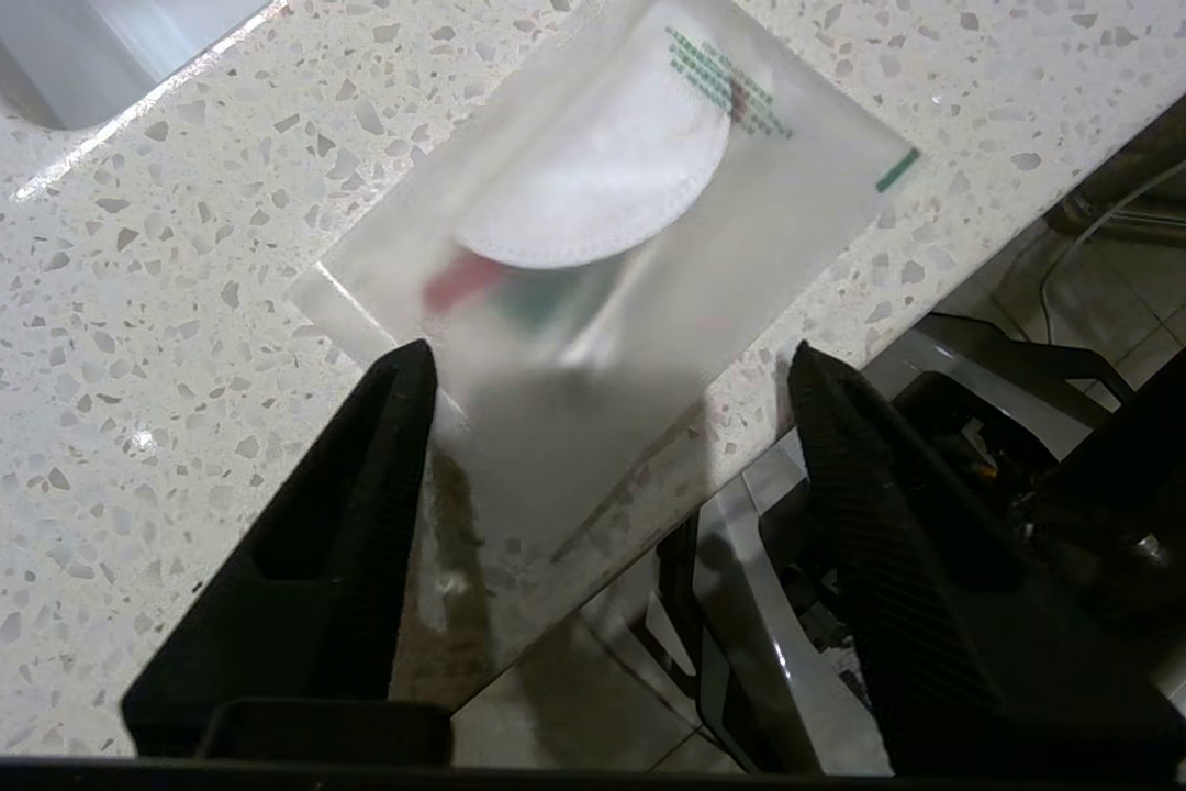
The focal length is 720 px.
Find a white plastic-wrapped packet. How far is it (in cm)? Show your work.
Position in the image: (602, 237)
Endpoints: (446, 395), (790, 52)
Size in pixels = √((790 - 446)² + (395 - 52)²) = 486 px
True size ≈ 9.5 cm
Distance = focal length · true size / size in pixels = 720 · 9.5 / 486 = 14.1 cm
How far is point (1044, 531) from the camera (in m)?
0.333
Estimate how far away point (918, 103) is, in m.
0.139
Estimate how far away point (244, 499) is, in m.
0.131
